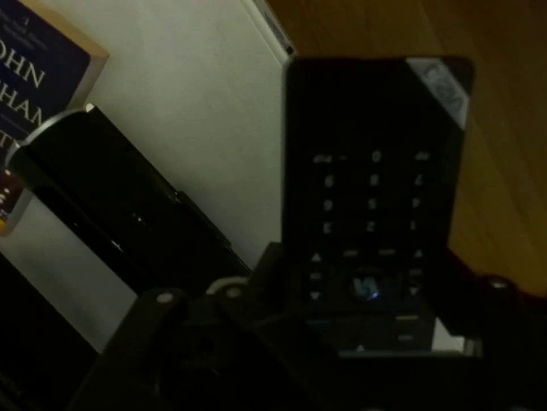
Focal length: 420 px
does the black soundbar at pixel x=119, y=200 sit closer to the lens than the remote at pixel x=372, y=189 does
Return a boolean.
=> False
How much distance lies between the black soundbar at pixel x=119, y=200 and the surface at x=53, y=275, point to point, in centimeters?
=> 17.0 centimeters.
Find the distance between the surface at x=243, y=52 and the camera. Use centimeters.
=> 31.2 centimeters.
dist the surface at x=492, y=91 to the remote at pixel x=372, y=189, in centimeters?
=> 85.3 centimeters.
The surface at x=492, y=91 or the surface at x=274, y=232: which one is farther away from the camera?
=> The surface at x=492, y=91.
